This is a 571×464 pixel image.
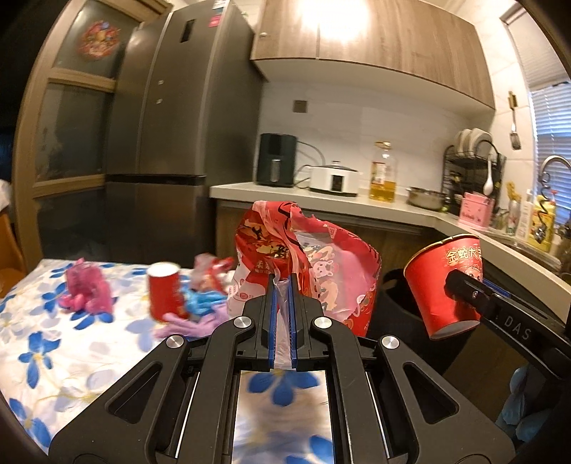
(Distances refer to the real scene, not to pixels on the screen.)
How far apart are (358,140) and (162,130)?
111.6 cm

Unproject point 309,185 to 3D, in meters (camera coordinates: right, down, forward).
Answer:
(0.154, -0.243, 1.248)

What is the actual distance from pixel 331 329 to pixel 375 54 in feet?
4.19

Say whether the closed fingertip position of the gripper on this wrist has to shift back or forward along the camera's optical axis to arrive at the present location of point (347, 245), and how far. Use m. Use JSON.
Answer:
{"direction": "forward", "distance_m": 0.019}

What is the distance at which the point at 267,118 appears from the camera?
1328 mm

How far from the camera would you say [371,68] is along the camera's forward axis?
85.4cm

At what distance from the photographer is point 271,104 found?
1.30 meters

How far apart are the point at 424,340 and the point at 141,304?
1.486 feet

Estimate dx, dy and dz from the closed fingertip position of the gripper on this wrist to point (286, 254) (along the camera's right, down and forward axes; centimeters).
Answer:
(0.2, -1.8, 0.3)

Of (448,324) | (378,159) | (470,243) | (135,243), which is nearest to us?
(448,324)

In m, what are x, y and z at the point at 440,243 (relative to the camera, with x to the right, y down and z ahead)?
(0.146, 0.016, 0.164)

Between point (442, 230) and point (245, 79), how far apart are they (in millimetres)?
1196

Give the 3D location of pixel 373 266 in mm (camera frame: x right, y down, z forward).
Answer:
(64, 28, 143)

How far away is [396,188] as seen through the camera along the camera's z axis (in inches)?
49.66

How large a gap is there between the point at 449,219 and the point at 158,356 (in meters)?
1.00

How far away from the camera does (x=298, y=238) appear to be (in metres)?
0.15

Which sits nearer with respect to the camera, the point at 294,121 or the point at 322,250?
the point at 322,250

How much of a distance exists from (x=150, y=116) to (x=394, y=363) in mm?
1096

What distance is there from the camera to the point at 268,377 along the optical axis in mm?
218

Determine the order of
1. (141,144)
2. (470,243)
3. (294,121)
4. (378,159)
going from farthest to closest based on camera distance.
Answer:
(294,121) → (378,159) → (141,144) → (470,243)

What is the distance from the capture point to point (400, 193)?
1.26m

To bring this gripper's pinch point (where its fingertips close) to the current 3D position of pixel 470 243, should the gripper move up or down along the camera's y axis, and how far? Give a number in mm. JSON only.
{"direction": "up", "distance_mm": 20}

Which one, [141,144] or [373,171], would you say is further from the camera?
[373,171]

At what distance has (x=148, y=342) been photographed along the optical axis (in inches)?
8.97

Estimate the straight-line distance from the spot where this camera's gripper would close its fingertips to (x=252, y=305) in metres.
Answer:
0.04

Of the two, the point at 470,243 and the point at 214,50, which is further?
the point at 214,50

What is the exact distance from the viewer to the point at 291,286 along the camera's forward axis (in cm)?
10.8
